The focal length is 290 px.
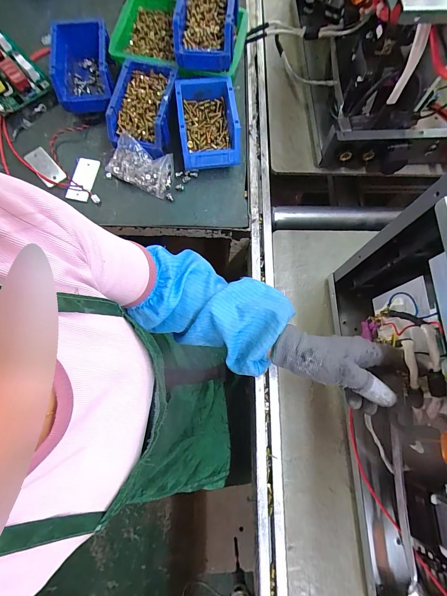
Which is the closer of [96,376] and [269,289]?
[96,376]

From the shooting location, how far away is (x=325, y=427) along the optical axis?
1.560 ft

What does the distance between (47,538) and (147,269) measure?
0.245 metres

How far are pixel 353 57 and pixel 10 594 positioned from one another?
878 millimetres

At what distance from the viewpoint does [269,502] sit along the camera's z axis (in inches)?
17.89

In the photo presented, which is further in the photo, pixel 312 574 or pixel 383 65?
pixel 383 65

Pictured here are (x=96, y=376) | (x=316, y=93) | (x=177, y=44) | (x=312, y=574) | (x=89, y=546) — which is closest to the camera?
(x=96, y=376)

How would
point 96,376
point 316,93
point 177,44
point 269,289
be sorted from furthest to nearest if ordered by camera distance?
point 316,93, point 177,44, point 269,289, point 96,376

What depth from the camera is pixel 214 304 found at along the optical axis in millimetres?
357

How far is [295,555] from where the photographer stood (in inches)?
16.95

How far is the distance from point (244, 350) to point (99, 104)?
0.548 meters

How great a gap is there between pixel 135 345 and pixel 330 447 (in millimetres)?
367

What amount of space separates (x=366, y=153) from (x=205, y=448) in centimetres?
64.9

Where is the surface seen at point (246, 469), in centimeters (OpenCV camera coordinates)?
(5.3, 39.3, 66.4)

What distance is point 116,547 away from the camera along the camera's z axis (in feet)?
3.362

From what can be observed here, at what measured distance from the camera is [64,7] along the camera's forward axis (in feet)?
2.124

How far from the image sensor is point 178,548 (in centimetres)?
97.1

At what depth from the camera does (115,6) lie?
2.209ft

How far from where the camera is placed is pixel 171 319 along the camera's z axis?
0.385m

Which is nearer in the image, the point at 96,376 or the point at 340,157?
the point at 96,376

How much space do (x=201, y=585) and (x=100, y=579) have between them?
1.149 ft

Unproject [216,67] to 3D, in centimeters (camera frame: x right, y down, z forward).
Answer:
(-1.3, -42.4, 53.3)

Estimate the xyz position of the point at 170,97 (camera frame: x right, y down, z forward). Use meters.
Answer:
(-0.099, -0.373, 0.538)
